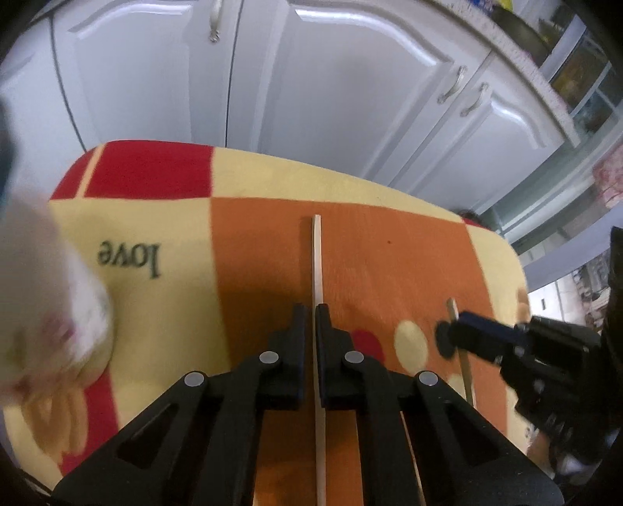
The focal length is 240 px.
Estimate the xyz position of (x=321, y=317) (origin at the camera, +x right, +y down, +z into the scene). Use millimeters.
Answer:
(6, 29, 110)

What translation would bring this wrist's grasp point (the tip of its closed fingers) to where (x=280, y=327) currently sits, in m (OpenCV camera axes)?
(-0.017, 0.009, 0.011)

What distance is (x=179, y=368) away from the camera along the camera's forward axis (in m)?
0.114

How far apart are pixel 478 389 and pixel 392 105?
0.495 m

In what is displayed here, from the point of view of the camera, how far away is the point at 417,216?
21.5 centimetres

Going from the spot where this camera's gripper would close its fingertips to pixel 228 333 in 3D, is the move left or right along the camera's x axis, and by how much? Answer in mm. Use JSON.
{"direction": "left", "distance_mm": 47}

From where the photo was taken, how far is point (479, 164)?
514 mm

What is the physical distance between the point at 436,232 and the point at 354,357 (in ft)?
0.605

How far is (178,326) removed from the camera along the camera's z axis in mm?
125

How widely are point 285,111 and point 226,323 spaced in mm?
444

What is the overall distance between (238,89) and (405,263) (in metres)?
0.430

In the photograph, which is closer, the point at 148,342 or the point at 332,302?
the point at 148,342

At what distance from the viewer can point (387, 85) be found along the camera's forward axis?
1.173 ft

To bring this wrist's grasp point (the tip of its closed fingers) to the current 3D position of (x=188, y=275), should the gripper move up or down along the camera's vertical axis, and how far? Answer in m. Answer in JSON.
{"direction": "up", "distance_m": 0.022}

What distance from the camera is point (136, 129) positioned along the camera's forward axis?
1.335 feet

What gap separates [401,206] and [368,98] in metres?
0.316

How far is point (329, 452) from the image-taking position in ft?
0.365

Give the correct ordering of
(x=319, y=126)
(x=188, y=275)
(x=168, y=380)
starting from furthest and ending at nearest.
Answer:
(x=319, y=126), (x=188, y=275), (x=168, y=380)

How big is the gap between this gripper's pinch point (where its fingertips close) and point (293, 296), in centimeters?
2.5

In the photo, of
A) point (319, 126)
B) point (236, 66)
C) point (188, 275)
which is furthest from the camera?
point (319, 126)

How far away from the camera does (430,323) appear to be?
6.68 inches

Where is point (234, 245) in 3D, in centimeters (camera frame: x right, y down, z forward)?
(-4.9, -0.6, 15.6)

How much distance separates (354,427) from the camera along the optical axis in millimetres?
123

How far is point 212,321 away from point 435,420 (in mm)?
125

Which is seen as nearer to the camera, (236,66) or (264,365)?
(264,365)

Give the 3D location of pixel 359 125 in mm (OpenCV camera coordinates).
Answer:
(112, -279, 456)

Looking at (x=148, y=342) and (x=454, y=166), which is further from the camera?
(x=454, y=166)
